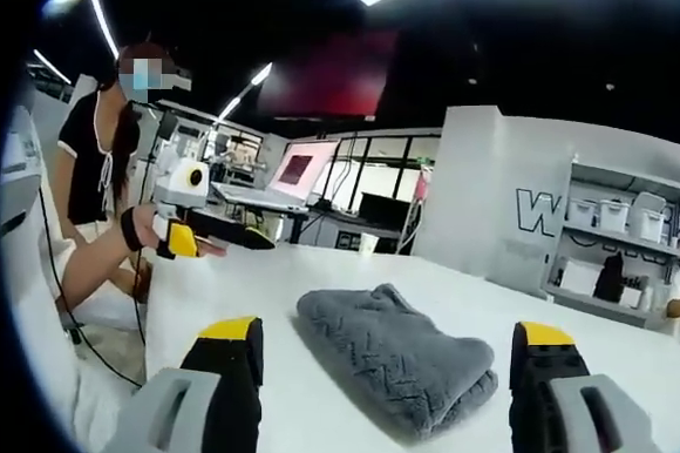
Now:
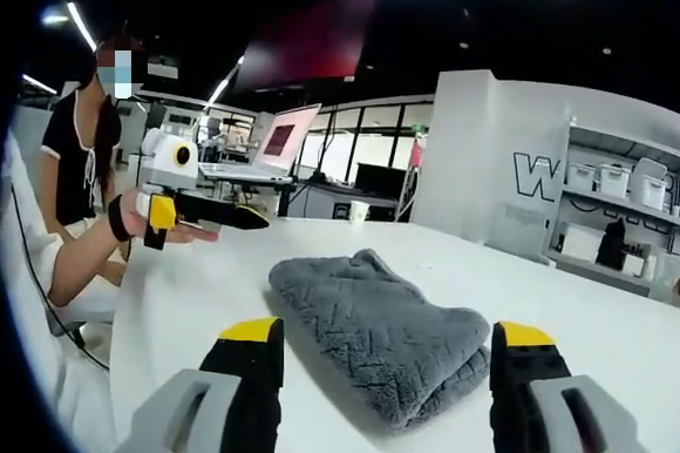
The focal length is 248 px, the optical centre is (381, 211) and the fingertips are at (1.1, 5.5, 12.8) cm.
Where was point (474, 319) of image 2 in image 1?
[482, 347]
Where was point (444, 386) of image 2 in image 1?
[460, 401]
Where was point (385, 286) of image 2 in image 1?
[405, 318]
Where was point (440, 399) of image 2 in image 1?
[457, 411]
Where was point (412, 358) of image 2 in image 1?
[438, 376]
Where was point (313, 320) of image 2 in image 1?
[349, 346]
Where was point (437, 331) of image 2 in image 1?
[454, 356]
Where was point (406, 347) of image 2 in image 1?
[431, 369]
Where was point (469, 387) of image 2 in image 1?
[480, 402]
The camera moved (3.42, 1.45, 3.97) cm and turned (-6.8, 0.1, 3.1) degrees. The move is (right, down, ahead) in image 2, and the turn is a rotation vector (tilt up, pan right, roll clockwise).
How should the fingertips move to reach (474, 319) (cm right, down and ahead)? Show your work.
In image 1: (482, 347)
Lens distortion: too large to triangulate
Estimated depth: about 24.3 cm
Right of the camera: about 10.3 cm
Down from the camera: about 12.0 cm
Offset = (right, down, depth) - fingertips = (10.3, 12.0, 24.3) - (1.1, 5.5, 12.8) = (9.2, 6.5, 11.5) cm
Is that point where the fingertips would close? no
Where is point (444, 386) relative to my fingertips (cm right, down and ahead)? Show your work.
In image 1: (460, 401)
Lens distortion: too large to triangulate
Estimated depth: about 15.9 cm
Right of the camera: about 5.1 cm
Down from the camera: about 14.2 cm
Offset = (right, down, depth) - fingertips = (5.1, 14.2, 15.9) - (1.1, 5.5, 12.8) = (4.0, 8.7, 3.1) cm
Is that point where the fingertips would close? no
